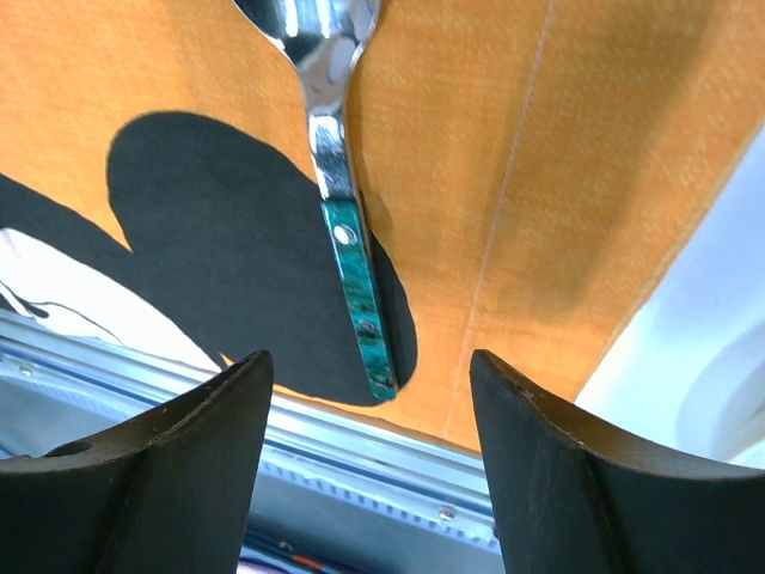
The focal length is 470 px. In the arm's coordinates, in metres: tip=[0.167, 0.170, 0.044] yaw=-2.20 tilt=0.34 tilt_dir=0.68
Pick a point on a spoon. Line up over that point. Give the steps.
Spoon: at (323, 36)
Going straight down, the gripper lands at: (399, 289)
Offset right in the image: about -0.020 m
Offset up in the image: about 0.085 m
Image right, in the arm's axes = (cos(yaw), sin(yaw)) = (cos(-2.20), sin(-2.20)) = (-0.589, -0.808)
Image up, in the arm's axes = (-sin(yaw), cos(yaw)) = (0.808, -0.589)
Move = offset right * image right + offset up * image up = -0.020 * (-0.589, -0.808) + 0.085 * (0.808, -0.589) = (0.080, -0.034) m
New position = tip + move = (0.167, 0.170) + (0.080, -0.034) = (0.247, 0.136) m
Distance to move = sqrt(0.080^2 + (-0.034)^2) = 0.087 m
Lined up before the move (within 0.02 m)? 0.087 >= 0.02, so no
